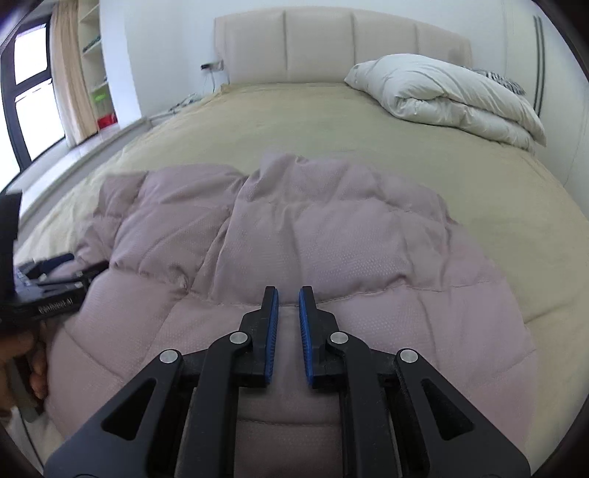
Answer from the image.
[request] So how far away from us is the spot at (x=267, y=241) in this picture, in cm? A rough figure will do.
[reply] Approx. 16 centimeters.
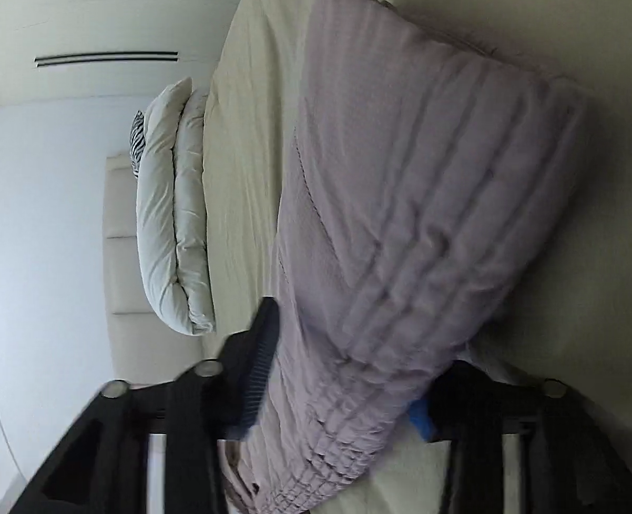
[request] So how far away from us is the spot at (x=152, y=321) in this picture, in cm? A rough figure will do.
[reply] Approx. 180 centimeters.
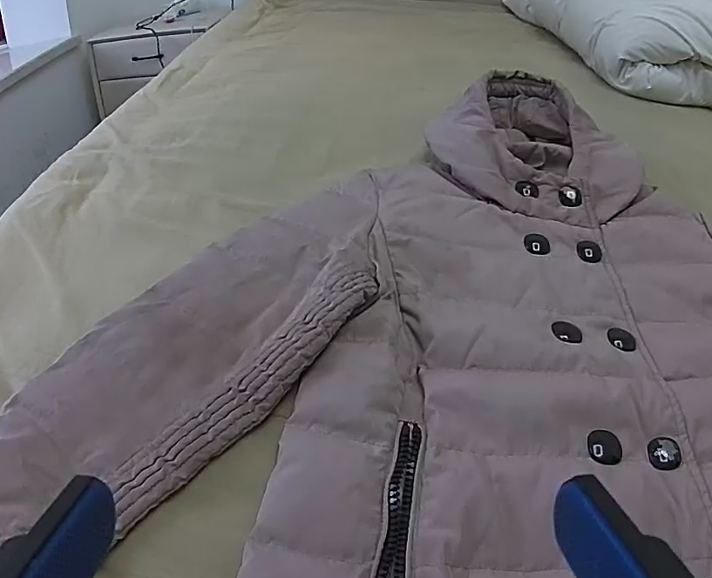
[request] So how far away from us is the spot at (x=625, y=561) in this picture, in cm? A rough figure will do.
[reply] Approx. 8 centimeters.
